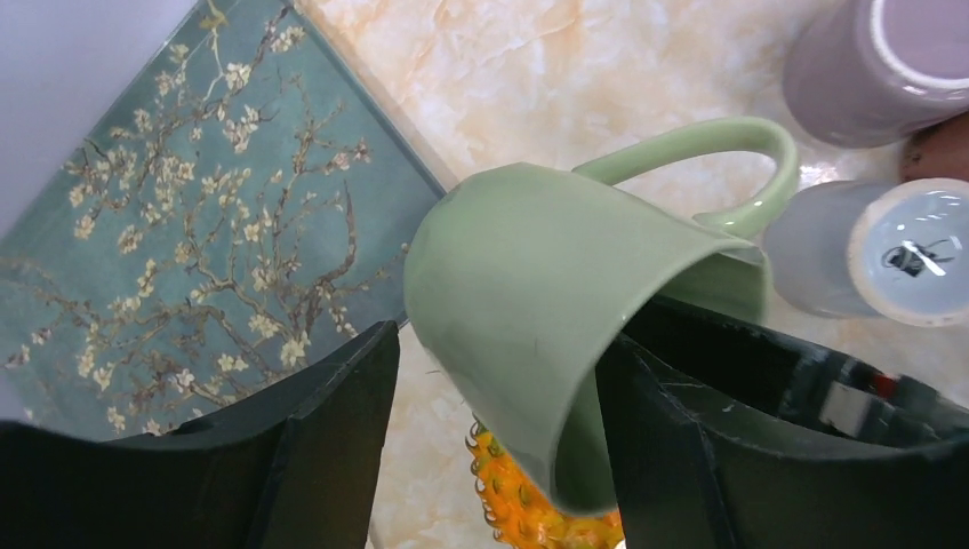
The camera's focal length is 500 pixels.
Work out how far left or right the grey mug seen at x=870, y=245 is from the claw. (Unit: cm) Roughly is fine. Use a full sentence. I need to move sideways to line up with the grey mug seen at x=870, y=245, and the move is 17 centimetres to the right.
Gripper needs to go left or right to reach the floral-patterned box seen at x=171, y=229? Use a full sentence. Relative to the gripper, the floral-patterned box seen at x=171, y=229 is on the left.
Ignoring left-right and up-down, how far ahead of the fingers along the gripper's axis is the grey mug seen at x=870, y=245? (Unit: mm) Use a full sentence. The along-axis distance from the fingertips to the grey mug seen at x=870, y=245 works out to 74 millimetres.
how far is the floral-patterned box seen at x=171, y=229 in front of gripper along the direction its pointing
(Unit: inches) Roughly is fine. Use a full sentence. Looking down the gripper's axis, the fingertips are behind the floral-patterned box seen at x=171, y=229 by 9 inches.
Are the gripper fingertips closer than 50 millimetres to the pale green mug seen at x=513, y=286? Yes.
